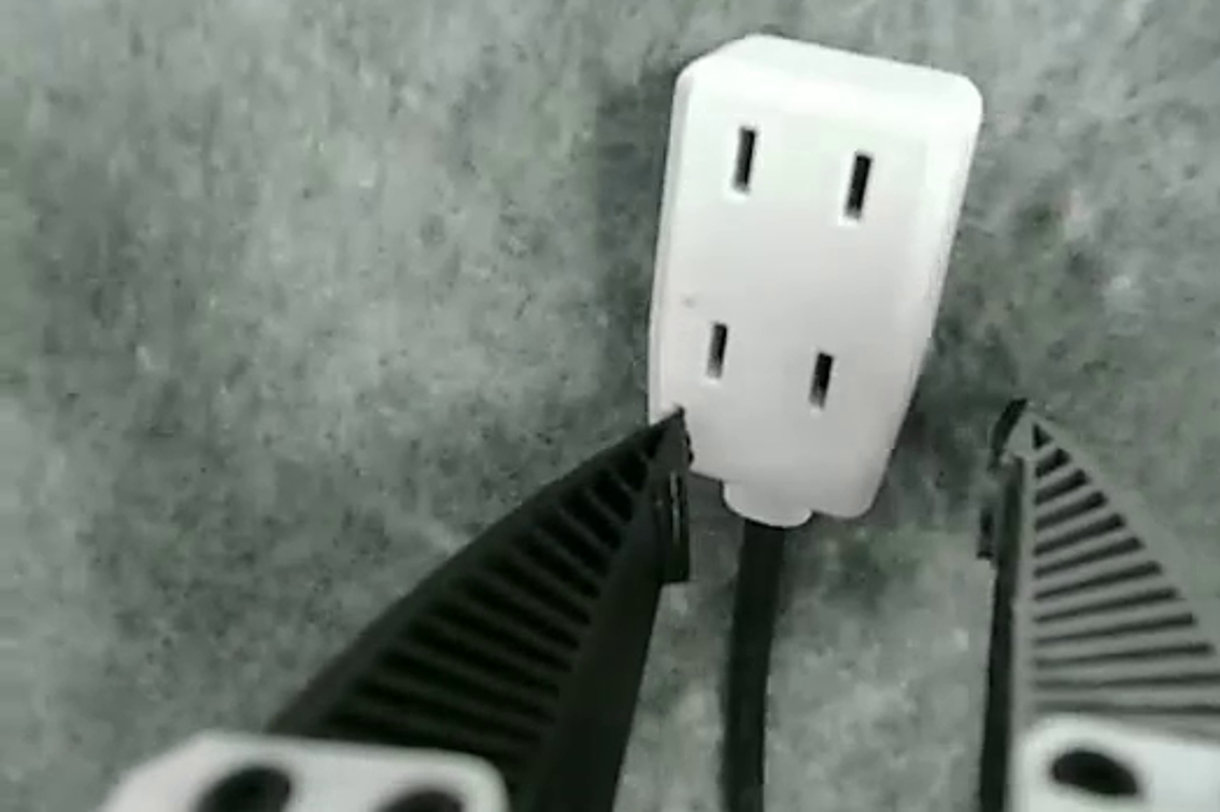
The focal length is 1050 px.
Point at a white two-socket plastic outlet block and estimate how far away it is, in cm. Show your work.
Pixel: (804, 289)
Opposite edges: (654, 256), (937, 314)
Apparent size = sqrt((937 - 654)^2 + (314 - 256)^2) = 289 px
Actual size ≈ 3.2 cm
Depth = focal length * actual size / apparent size = 1050 * 3.2 / 289 = 11.6 cm
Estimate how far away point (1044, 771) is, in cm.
7.3
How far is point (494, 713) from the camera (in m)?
0.085
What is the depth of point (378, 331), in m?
0.137
